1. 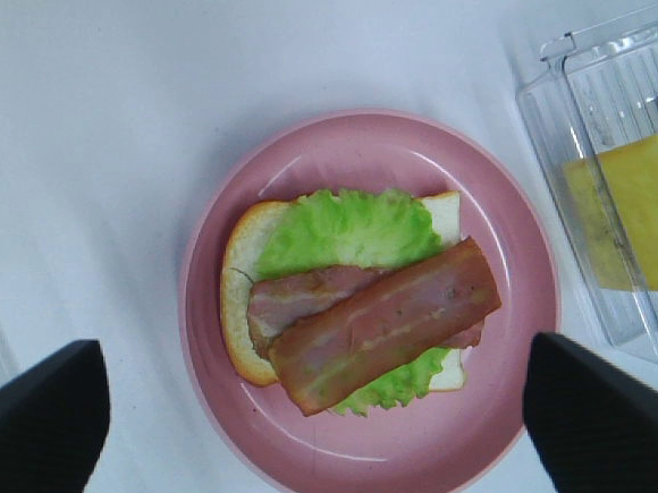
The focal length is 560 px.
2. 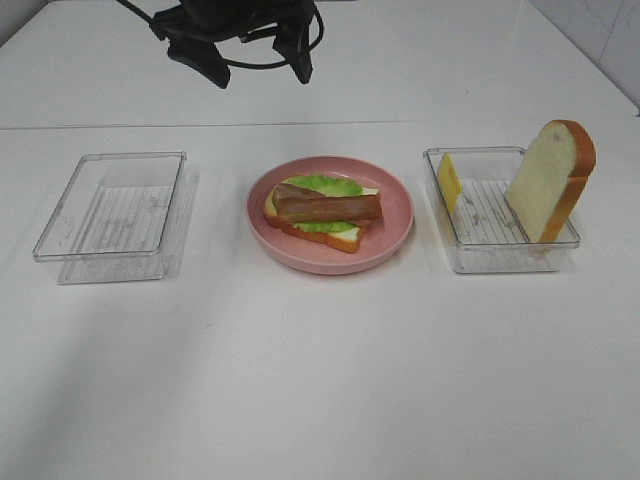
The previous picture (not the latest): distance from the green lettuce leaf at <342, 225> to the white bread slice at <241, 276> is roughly 0.058 m
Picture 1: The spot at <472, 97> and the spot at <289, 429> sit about 0.219 m from each other.
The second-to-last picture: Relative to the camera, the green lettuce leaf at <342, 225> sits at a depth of 0.291 m.
